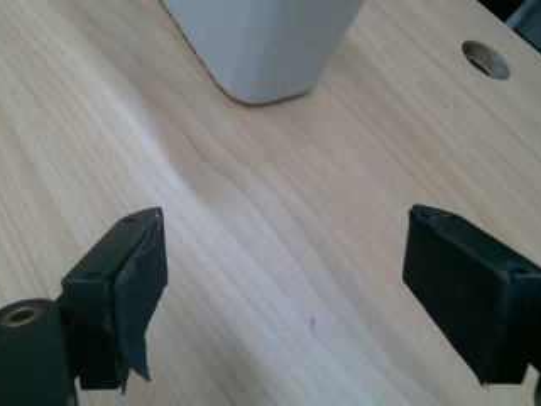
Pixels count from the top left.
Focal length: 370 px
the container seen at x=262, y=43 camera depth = 0.17m
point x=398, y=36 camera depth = 0.31m
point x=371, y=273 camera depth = 0.18m
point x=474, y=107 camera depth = 0.29m
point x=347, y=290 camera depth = 0.18m
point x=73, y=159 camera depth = 0.16m
